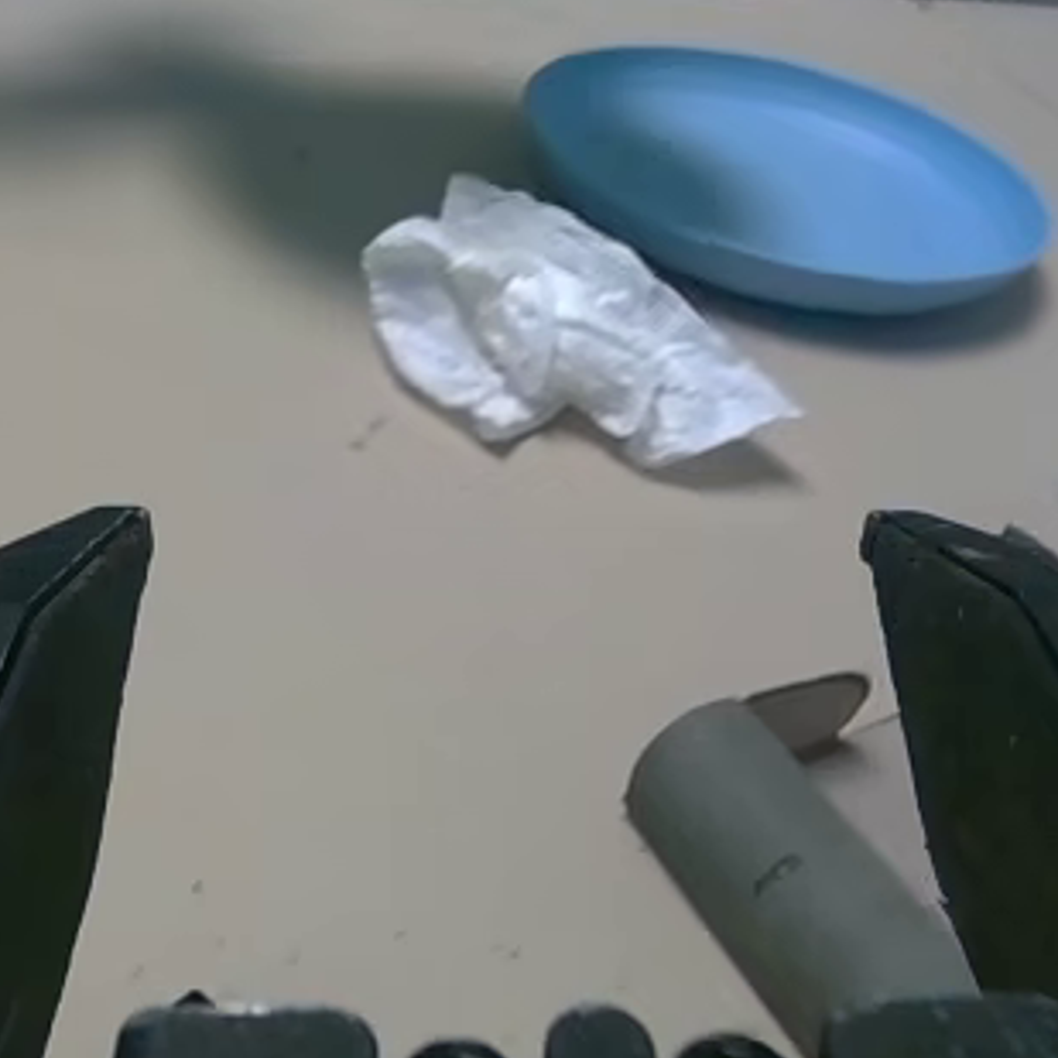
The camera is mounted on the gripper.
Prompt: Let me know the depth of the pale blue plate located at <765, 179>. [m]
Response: Around 0.510 meters

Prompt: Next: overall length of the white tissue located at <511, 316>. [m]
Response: Around 0.100 meters

